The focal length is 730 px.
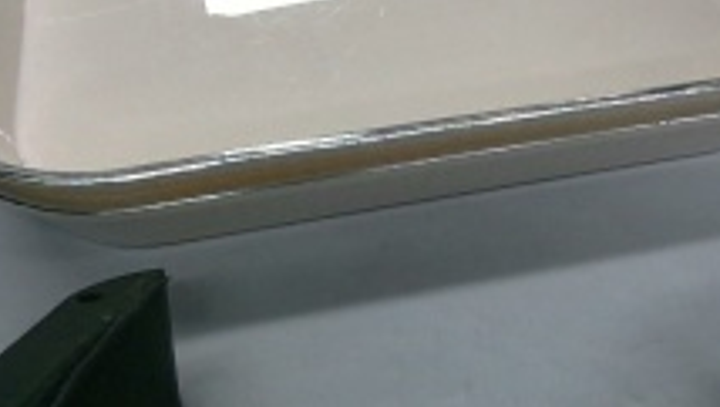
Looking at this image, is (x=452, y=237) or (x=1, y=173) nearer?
(x=1, y=173)

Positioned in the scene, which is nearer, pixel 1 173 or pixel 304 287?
pixel 1 173

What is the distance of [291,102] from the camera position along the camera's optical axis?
133 millimetres

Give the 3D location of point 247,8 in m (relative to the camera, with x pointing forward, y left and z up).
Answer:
(0.148, 0.022, 0.038)

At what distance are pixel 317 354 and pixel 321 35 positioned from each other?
0.214 ft

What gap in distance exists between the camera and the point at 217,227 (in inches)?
4.28

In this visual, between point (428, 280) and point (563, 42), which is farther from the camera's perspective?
point (563, 42)

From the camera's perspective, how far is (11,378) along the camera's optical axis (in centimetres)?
6.6

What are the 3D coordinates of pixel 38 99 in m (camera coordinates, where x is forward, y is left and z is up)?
(0.134, 0.056, 0.018)

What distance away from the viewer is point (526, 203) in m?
0.122

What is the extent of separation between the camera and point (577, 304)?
11.0cm

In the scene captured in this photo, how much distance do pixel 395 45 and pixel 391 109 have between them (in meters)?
0.016

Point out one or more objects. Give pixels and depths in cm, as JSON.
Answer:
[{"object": "white metal-rimmed tray", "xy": [368, 8], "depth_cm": 14.7}]

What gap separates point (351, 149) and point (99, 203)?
0.104ft

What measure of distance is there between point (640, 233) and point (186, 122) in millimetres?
79

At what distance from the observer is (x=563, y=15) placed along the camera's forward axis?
145 mm

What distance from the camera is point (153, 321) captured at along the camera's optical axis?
0.082 m

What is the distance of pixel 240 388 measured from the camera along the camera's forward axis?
10.4 centimetres
